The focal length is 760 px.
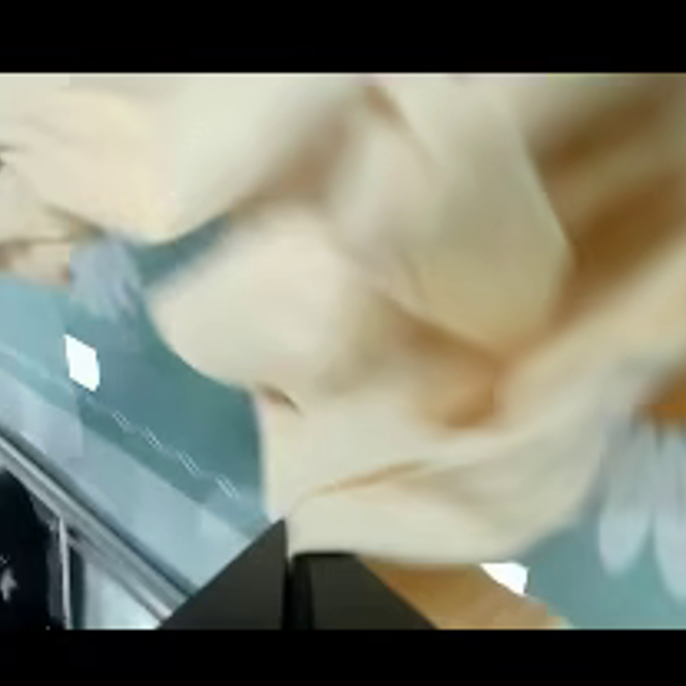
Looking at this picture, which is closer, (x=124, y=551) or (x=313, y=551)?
(x=313, y=551)

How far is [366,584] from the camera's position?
0.488 ft

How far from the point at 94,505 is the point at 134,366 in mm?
123

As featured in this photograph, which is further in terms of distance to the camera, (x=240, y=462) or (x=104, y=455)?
(x=104, y=455)

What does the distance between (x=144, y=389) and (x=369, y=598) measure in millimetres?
297

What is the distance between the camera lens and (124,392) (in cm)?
43.4

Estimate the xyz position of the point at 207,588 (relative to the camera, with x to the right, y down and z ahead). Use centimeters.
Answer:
(-2.7, 4.8, 14.5)

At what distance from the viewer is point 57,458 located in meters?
0.52

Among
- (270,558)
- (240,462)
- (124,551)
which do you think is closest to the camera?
(270,558)

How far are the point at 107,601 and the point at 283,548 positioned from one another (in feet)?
1.21

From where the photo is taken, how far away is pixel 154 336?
15.74 inches

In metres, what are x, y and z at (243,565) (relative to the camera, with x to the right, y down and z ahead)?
(-0.021, 0.047, 0.158)

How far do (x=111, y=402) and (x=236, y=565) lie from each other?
31.3 cm

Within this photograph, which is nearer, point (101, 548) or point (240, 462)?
point (240, 462)

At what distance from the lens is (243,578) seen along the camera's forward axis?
15.0 centimetres

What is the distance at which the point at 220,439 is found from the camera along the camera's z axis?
36.5 centimetres

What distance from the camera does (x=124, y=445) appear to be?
442 millimetres

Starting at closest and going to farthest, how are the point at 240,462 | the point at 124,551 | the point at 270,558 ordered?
the point at 270,558
the point at 240,462
the point at 124,551

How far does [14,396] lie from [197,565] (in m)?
0.25

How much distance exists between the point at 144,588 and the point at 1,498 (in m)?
0.18

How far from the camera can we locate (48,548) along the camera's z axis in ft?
1.76

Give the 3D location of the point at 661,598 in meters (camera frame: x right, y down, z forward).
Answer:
(0.089, 0.072, 0.218)

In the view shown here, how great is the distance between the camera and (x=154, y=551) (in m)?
0.43
